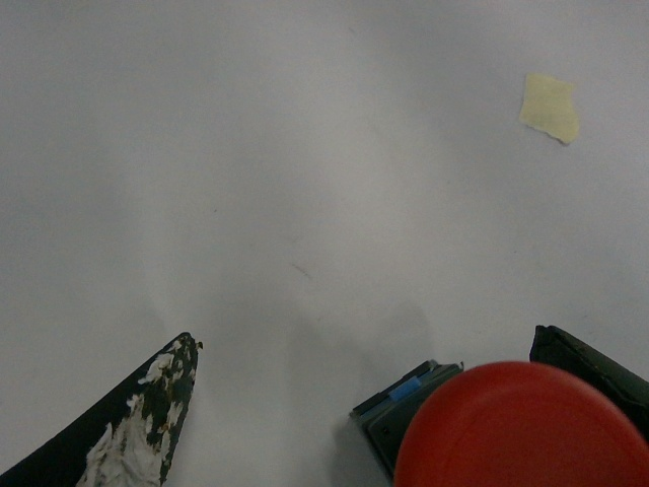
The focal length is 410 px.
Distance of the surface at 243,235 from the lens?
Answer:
13.9 centimetres.
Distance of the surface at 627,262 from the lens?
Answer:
14.5 centimetres.
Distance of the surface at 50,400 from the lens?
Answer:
11.8 centimetres.
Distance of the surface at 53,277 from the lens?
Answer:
13.2 centimetres.
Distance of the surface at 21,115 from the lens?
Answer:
15.3 centimetres.
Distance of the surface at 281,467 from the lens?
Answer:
11.3 centimetres.
